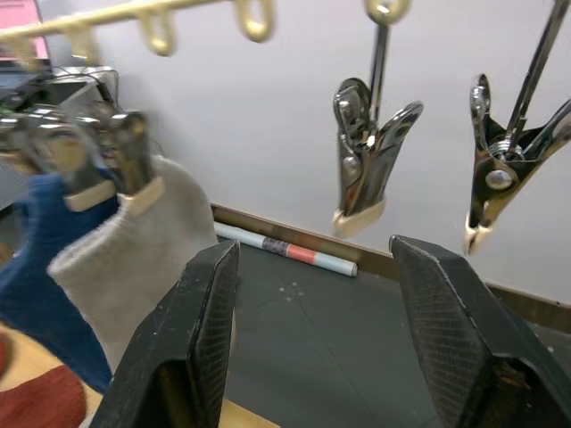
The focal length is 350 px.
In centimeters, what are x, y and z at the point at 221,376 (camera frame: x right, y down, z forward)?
(-1.4, 3.6, 7.6)

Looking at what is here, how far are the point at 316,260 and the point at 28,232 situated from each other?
1.082m

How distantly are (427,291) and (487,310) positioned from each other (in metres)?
0.017

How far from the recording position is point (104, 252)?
0.152m

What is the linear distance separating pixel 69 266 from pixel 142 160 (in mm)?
54

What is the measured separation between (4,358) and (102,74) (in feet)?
2.877

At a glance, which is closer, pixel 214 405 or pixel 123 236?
pixel 214 405

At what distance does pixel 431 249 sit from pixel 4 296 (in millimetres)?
187

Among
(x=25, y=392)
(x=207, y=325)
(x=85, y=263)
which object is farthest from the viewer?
(x=25, y=392)

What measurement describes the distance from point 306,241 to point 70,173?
1102mm

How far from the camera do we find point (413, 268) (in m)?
0.090

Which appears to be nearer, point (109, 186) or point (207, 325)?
point (207, 325)

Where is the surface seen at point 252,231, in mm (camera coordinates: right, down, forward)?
(-130, 77, 1338)

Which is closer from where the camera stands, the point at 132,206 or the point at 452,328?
the point at 452,328

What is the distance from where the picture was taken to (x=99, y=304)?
0.512 feet

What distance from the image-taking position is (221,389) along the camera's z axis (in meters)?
0.077

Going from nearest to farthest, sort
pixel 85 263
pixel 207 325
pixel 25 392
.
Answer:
pixel 207 325 < pixel 85 263 < pixel 25 392

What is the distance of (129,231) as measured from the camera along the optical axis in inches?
6.27

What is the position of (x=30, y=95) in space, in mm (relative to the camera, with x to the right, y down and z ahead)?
(-644, -291, 869)

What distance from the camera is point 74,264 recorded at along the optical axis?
0.470 feet

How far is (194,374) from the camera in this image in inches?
2.38

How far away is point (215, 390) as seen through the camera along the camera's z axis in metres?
0.071

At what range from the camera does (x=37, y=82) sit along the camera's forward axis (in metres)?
0.946
